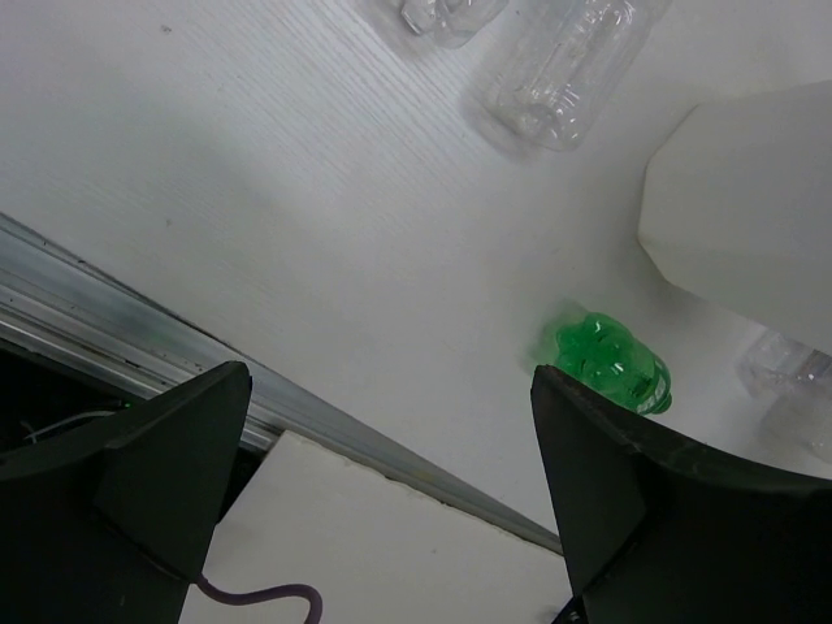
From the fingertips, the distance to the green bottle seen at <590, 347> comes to 28.0 centimetres.
